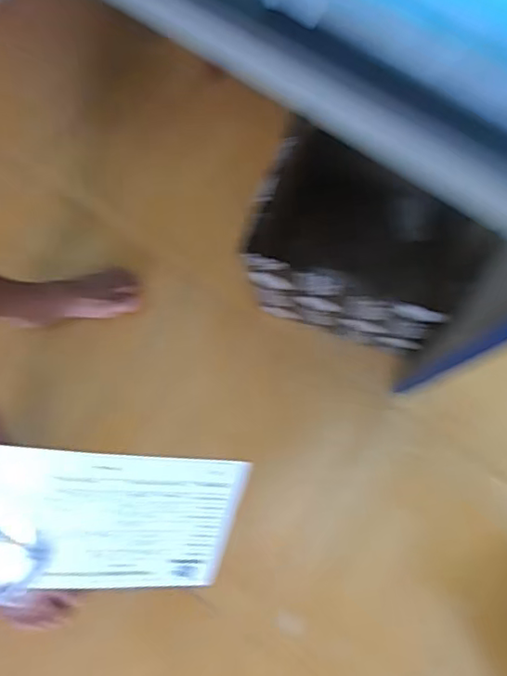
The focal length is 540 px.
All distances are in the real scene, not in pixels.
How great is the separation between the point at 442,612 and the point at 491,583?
8.5cm

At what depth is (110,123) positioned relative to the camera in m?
1.030

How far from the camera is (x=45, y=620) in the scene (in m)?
0.914

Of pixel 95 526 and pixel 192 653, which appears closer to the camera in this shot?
pixel 95 526

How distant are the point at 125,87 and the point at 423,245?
0.641 meters

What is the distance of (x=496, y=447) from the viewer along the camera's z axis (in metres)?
0.911

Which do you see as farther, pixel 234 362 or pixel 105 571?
pixel 234 362

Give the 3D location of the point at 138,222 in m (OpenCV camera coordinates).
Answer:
(-0.199, -0.220, 1.003)

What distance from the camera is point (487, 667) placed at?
82.0 centimetres

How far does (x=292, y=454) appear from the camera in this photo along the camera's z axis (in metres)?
0.975

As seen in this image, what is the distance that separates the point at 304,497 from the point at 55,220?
0.643 meters

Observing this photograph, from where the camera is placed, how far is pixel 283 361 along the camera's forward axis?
97.8 centimetres

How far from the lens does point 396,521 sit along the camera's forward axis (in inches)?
36.23

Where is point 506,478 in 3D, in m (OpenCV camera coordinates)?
(0.422, 0.221, 0.899)

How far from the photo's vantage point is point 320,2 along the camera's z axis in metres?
0.222

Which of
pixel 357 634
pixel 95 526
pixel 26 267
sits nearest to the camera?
pixel 95 526

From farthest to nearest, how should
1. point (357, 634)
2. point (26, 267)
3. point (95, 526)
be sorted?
point (26, 267) → point (357, 634) → point (95, 526)

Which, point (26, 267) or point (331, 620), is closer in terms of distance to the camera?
point (331, 620)

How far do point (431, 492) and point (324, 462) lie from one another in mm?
180

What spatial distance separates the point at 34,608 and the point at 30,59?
92.5 centimetres

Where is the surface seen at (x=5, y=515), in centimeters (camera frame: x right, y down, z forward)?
(-13.4, 9.3, 35.4)

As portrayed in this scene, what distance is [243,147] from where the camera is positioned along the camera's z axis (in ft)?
3.223

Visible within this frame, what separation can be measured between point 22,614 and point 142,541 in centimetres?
64.2
